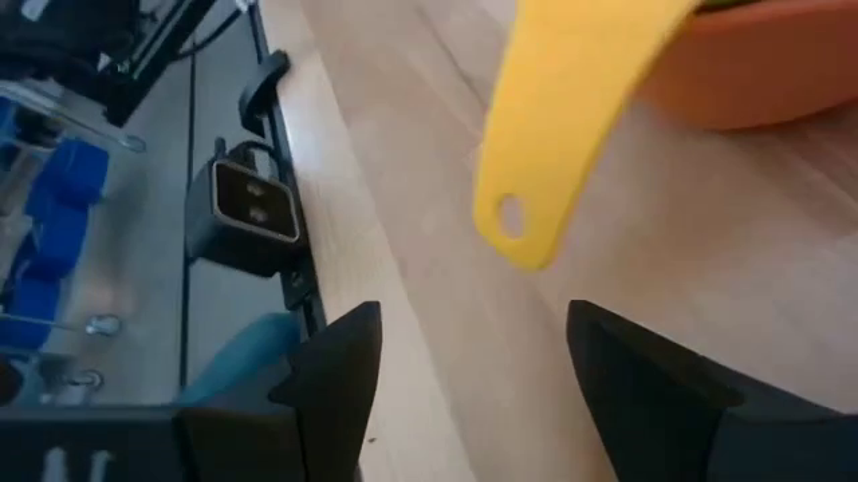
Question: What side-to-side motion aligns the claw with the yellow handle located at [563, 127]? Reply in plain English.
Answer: The sideways correction needed to align the end effector with the yellow handle located at [563, 127] is 0.7 inches to the right.

